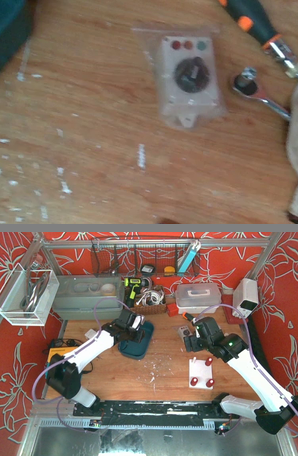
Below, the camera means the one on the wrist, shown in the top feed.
Estimate the real-world distance between the screwdriver located at 246,11 and point 216,129. (in mm) Just the number. Answer: 150
Distance of the screwdriver located at 246,11 from the lens (mm)? Just the number. Answer: 384
Need depth of point 280,66 from the camera. (in mm) Just the number. Answer: 389
depth of point 216,129
(in mm) Just the number. Answer: 362
Report the point-to-point distance between point 164,25 and point 161,17. (in mm) Just the number. Answer: 12
Estimate the camera's range to point 270,141. (in mm) Just the number. Answer: 360
